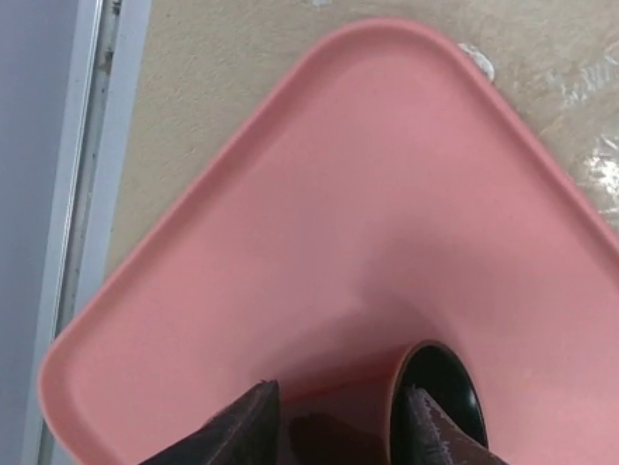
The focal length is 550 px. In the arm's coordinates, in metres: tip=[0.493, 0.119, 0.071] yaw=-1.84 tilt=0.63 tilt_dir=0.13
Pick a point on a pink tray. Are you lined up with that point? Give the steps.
Pink tray: at (376, 173)
Where the gripper would land, going straight down: (382, 339)
Error right in the image ~ -0.002 m
Error up in the image ~ 0.056 m
Image right, in the arm's axes = (cos(yaw), sin(yaw)) = (cos(-1.84), sin(-1.84)) = (-0.266, -0.964)
Image up, in the arm's axes = (-sin(yaw), cos(yaw)) = (0.964, -0.266)
Move = error right * image right + error up * image up = -0.002 * (-0.266, -0.964) + 0.056 * (0.964, -0.266) = (0.055, -0.013) m
Target = tip + move = (0.493, 0.119) + (0.055, -0.013) = (0.548, 0.106) m
Distance to move = sqrt(0.055**2 + (-0.013)**2) = 0.057 m
Lined up (within 0.02 m)? 0.057 >= 0.02, so no
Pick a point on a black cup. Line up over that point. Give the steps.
Black cup: at (454, 391)
Where the gripper would land, going straight down: (382, 339)
Error right in the image ~ 0.027 m
Error up in the image ~ -0.014 m
Image right, in the arm's axes = (cos(yaw), sin(yaw)) = (cos(-1.84), sin(-1.84)) = (-0.266, -0.964)
Image up, in the arm's axes = (-sin(yaw), cos(yaw)) = (0.964, -0.266)
Move = error right * image right + error up * image up = 0.027 * (-0.266, -0.964) + (-0.014) * (0.964, -0.266) = (-0.021, -0.022) m
Target = tip + move = (0.493, 0.119) + (-0.021, -0.022) = (0.472, 0.097) m
Distance to move = sqrt((-0.021)**2 + (-0.022)**2) = 0.030 m
Lined up already (within 0.02 m)? 0.030 >= 0.02, so no
